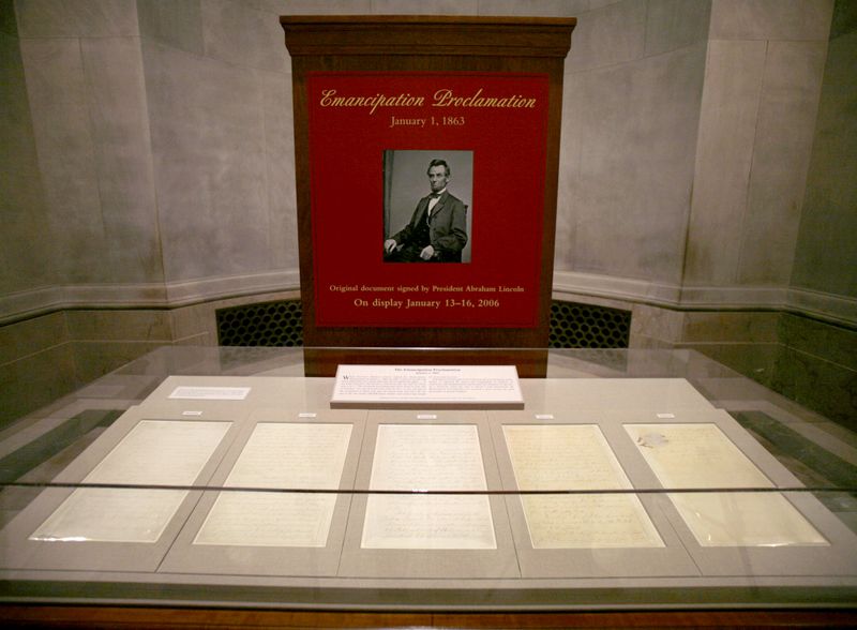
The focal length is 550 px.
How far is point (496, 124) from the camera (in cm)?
165.3
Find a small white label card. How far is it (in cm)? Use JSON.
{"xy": [426, 387], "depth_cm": 165.8}
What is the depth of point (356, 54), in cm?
160.3
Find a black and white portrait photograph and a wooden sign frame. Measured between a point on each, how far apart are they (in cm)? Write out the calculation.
Black and white portrait photograph: pixel (427, 206), depth ~ 169.9 cm
Wooden sign frame: pixel (409, 129), depth ~ 164.8 cm
Gap across the image ~ 22.7 cm
Depth gap = 169.9 - 164.8 = 5.1 cm
Straight-line distance = sqrt(gap across the image**2 + depth gap**2) = sqrt(22.7**2 + 5.1**2) = 23.3 cm
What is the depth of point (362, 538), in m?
1.20
